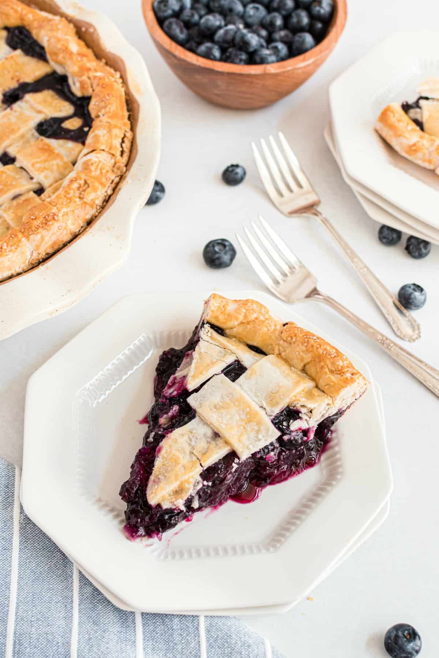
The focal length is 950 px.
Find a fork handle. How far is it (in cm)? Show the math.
Location: (376, 288)
Edge pixels: (314, 208), (416, 339)
Size in the image = √((416 - 314)² + (339 - 208)²) = 166 px
Physical size ≈ 9.2 cm
Distance = focal length × physical size / size in the image = 950 × 9.2 / 166 = 52.7 cm
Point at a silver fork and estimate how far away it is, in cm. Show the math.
Location: (307, 203)
Edge pixels: (253, 142), (415, 339)
Size in the image = √((415 - 253)² + (339 - 142)²) = 255 px
Physical size ≈ 15.2 cm
Distance = focal length × physical size / size in the image = 950 × 15.2 / 255 = 56.6 cm
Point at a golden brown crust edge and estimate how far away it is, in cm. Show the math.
Location: (288, 345)
Edge pixels: (209, 299), (365, 389)
Size in the image = √((365 - 209)² + (389 - 299)²) = 180 px
Physical size ≈ 8.9 cm
Distance = focal length × physical size / size in the image = 950 × 8.9 / 180 = 47.0 cm
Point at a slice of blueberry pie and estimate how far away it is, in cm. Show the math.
Location: (235, 414)
Edge pixels: (124, 527), (316, 335)
Size in the image = √((316 - 124)² + (527 - 335)²) = 272 px
Physical size ≈ 12.9 cm
Distance = focal length × physical size / size in the image = 950 × 12.9 / 272 = 45.1 cm
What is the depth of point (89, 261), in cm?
45.3
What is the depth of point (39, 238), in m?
0.466
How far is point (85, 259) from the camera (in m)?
0.453
